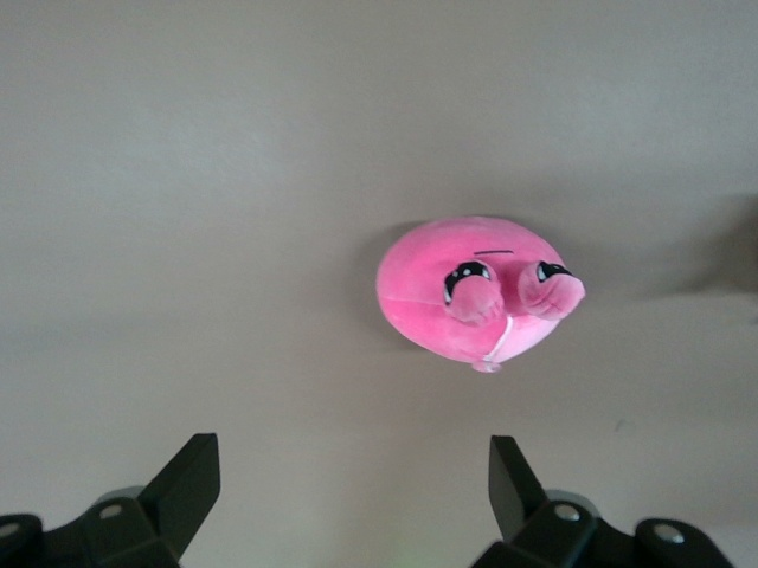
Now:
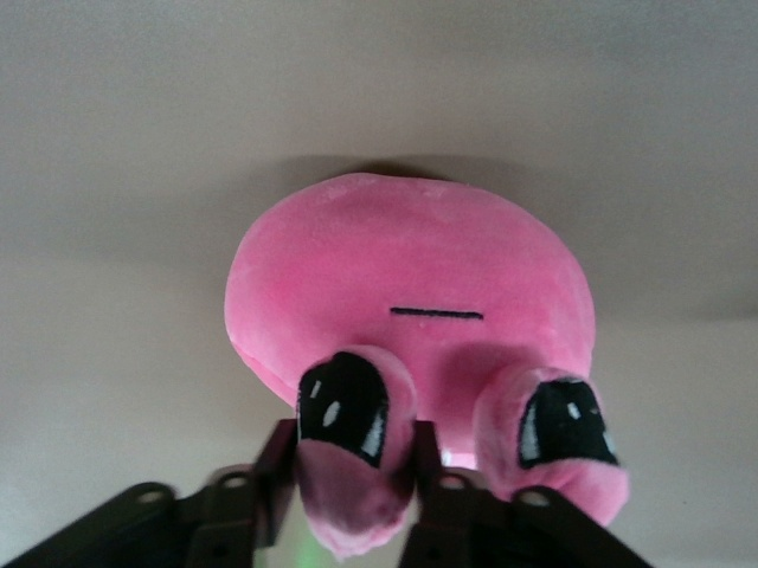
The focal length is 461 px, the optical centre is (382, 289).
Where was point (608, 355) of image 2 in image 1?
[592, 330]
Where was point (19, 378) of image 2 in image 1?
[220, 386]
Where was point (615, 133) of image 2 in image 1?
[557, 194]
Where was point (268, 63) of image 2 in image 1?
[385, 180]
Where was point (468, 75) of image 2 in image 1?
[479, 175]
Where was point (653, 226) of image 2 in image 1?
[593, 242]
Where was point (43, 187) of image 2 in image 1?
[265, 253]
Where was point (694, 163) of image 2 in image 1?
[603, 205]
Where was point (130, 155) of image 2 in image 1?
[313, 231]
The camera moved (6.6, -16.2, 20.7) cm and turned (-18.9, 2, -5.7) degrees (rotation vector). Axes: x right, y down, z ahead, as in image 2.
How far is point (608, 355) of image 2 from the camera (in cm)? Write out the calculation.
Match in image 1: (592, 330)
Lens distortion: small
With the camera's turn undone = (592, 330) rotated by (18.9, -2, 5.7) degrees = (579, 197)
Parallax in y = 197 - 355 = -158 px
Pixels from centre = 197 - 289 = -92 px
Depth = (focal length * move down - pixels from centre * move ahead) / parallax = (461 * (-16.2) - (-92) * 20.7) / (-158) = (-7468.2 - (-1904.4)) / (-158) = -5563.8 / (-158) = 35.2 cm
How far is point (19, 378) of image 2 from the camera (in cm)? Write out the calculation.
Match in image 1: (220, 386)
Lens distortion: small
With the camera's turn undone = (220, 386) rotated by (18.9, -2, 5.7) degrees = (202, 215)
Parallax in x = 202 - 19 = 183 px
Pixels from centre = 202 - 382 = -180 px
Depth = (focal length * move right - pixels from centre * move ahead) / parallax = (461 * 6.6 - (-180) * 20.7) / 183 = (3042.6 - (-3726)) / 183 = 6768.6 / 183 = 37.0 cm
